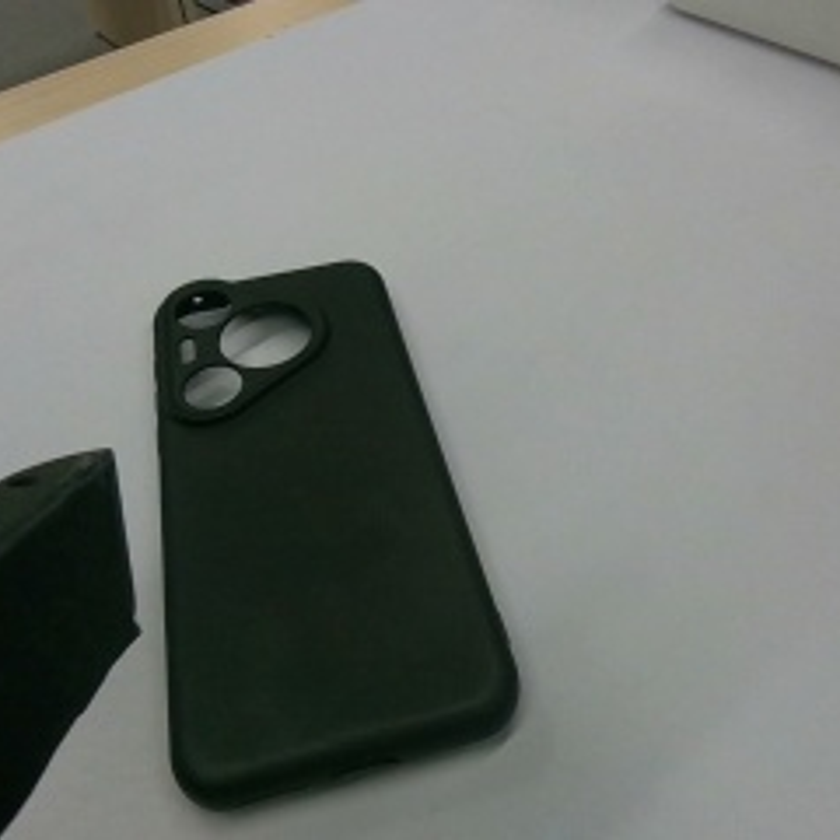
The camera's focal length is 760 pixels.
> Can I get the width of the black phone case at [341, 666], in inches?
I'd estimate 2.9 in.
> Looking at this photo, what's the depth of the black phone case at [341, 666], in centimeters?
Looks like 16.8 cm.
